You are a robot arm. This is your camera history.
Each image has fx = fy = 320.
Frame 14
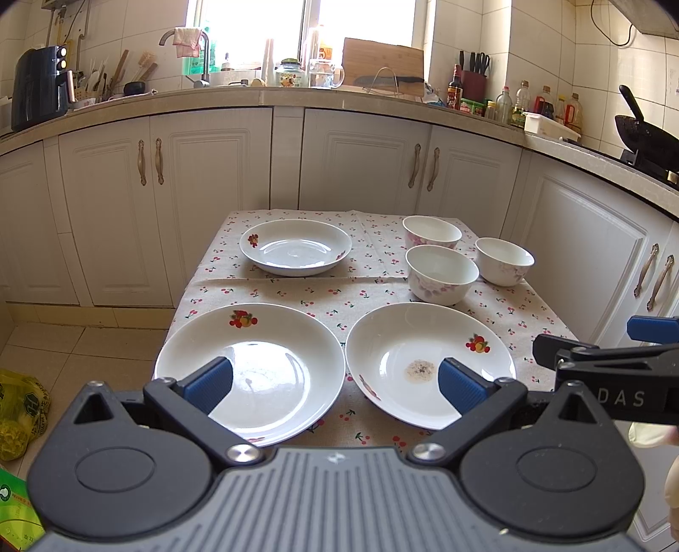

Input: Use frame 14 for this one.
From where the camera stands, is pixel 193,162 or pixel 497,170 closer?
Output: pixel 193,162
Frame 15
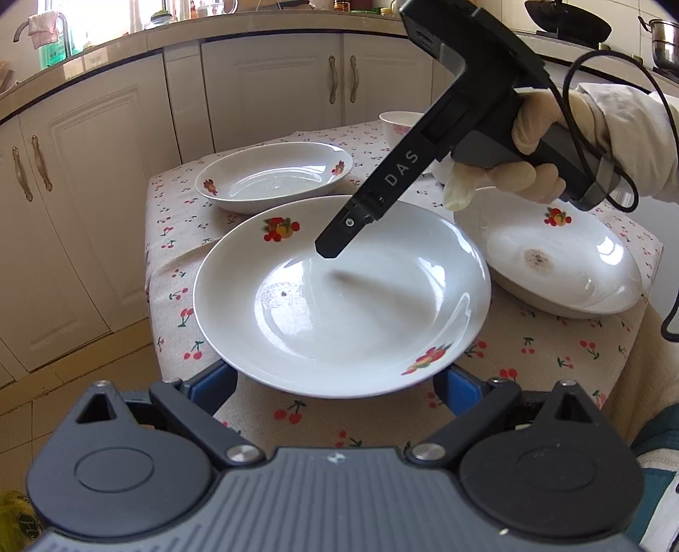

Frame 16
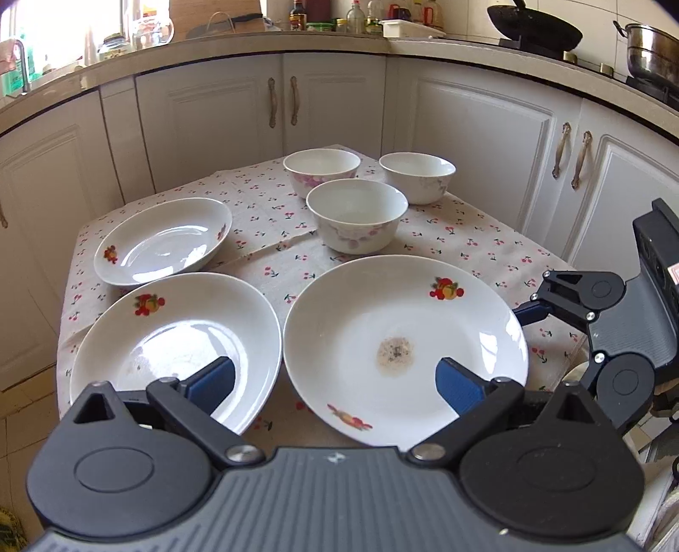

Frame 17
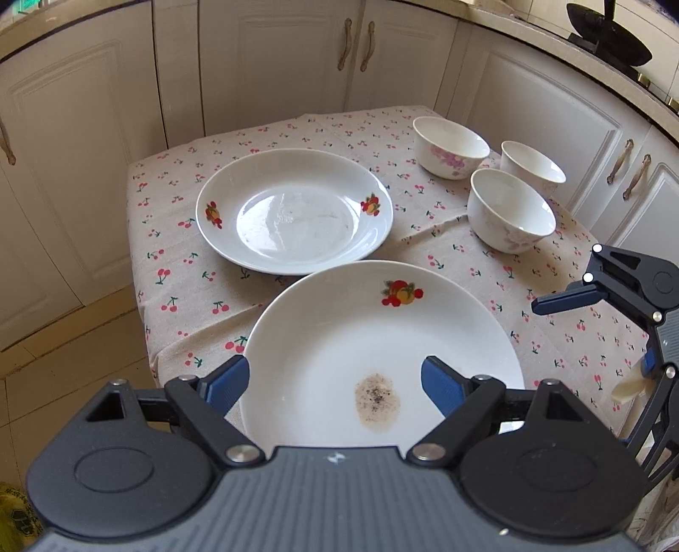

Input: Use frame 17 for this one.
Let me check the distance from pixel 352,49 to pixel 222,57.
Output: about 31.7 centimetres
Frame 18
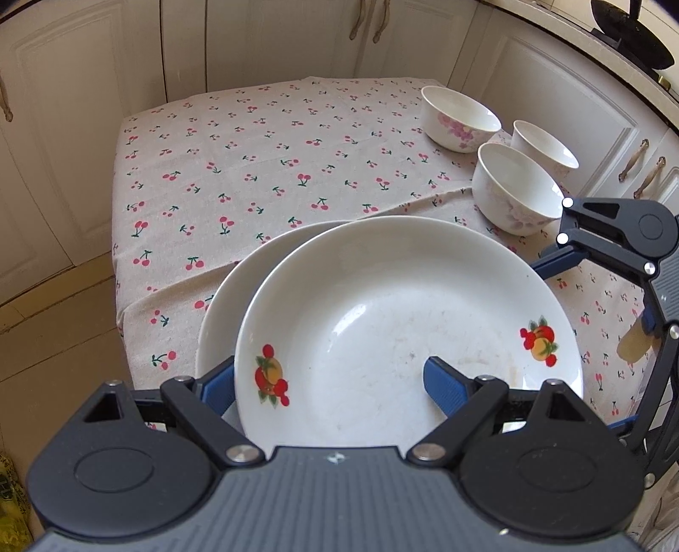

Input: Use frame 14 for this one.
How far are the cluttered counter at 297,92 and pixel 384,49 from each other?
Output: about 66.9 centimetres
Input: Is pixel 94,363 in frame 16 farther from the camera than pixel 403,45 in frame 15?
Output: no
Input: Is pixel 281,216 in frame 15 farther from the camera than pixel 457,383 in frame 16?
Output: yes
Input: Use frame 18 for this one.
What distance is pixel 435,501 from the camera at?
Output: about 4.3 centimetres
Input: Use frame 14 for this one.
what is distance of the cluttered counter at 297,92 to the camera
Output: about 70.3 centimetres
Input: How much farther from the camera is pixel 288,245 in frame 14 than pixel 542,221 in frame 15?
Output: 27.7 centimetres
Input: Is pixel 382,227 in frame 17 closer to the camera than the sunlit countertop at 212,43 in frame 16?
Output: yes
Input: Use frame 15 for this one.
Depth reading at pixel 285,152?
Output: about 39.6 centimetres
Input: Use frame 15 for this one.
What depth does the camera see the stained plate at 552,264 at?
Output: about 22.8 centimetres
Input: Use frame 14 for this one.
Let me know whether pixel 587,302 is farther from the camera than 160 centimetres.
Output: no
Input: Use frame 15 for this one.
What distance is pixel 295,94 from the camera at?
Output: about 71.0 centimetres
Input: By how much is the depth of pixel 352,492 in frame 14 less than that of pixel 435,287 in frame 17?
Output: 18.2 centimetres
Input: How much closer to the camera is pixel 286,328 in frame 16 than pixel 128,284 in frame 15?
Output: 51.3 centimetres
